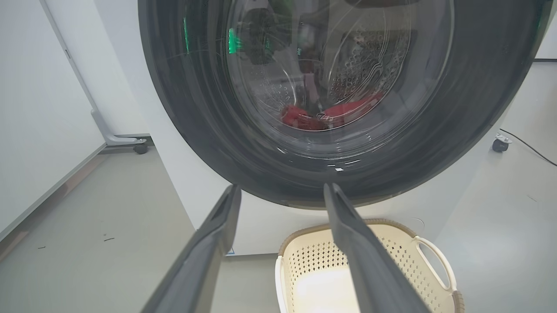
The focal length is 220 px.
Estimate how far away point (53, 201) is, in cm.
72.8
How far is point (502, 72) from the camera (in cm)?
24.1
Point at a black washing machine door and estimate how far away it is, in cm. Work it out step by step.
Location: (196, 109)
Edges: (162, 104), (508, 104)
Span in the image = 508 - 162 = 346 px
Real span ≈ 42.0 cm
Distance from the camera = focal length · real span / span in the image = 220 · 42.0 / 346 = 26.7 cm
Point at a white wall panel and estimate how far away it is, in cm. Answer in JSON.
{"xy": [39, 109], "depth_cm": 71.1}
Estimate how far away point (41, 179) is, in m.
0.733
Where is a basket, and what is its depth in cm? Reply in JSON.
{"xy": [391, 222], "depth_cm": 42.2}
